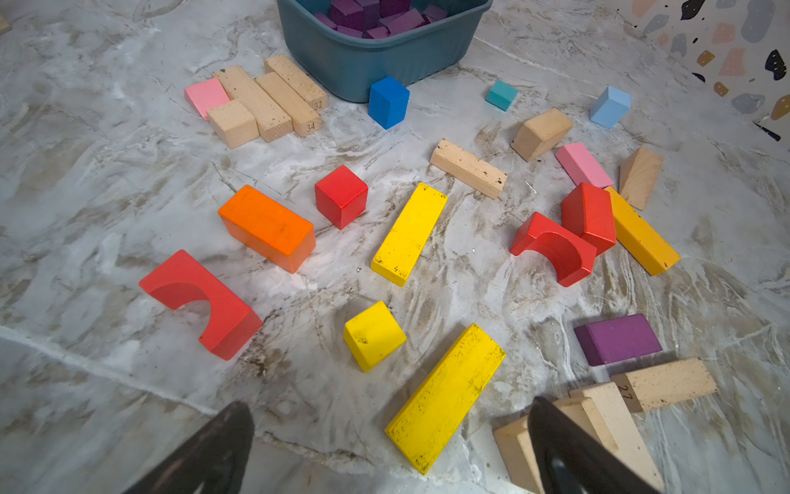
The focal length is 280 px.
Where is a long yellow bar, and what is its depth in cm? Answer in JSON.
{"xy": [648, 248], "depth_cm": 25.5}
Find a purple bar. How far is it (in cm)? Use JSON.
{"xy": [621, 338], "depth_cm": 20.8}
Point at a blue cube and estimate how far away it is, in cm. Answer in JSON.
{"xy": [613, 105], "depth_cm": 34.4}
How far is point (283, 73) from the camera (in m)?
0.275
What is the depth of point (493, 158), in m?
0.296
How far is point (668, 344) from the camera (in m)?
0.230
